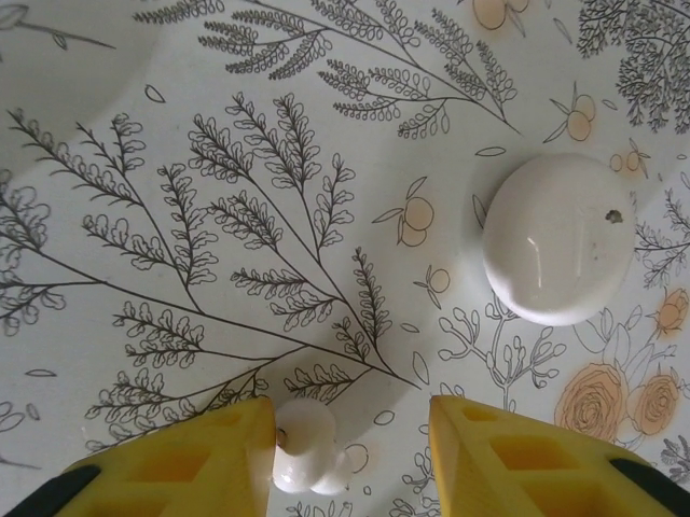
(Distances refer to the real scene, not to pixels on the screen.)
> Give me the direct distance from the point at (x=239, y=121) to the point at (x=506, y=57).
approx. 7.9 cm
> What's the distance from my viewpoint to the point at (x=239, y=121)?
approx. 9.3 cm
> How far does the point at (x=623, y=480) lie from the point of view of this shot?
approx. 5.8 cm
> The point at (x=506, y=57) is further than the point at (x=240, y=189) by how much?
approx. 2.5 cm
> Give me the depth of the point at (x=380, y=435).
approx. 11.8 cm
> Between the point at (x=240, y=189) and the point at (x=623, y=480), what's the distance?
approx. 8.6 cm
